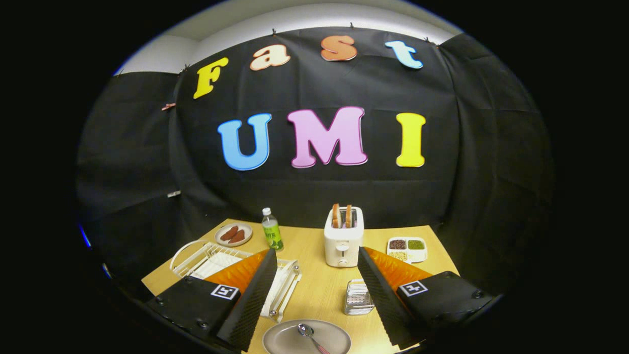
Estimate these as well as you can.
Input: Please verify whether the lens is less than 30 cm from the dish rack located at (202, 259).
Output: No.
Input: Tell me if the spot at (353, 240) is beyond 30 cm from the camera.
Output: Yes.
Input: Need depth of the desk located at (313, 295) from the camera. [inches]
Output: That's 13.7 in.
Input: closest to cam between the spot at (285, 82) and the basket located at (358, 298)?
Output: The basket located at (358, 298).
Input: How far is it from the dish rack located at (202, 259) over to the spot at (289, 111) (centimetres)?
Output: Best guess: 81.5 cm.
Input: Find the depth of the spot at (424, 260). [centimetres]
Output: Roughly 40.0 cm from the viewpoint.
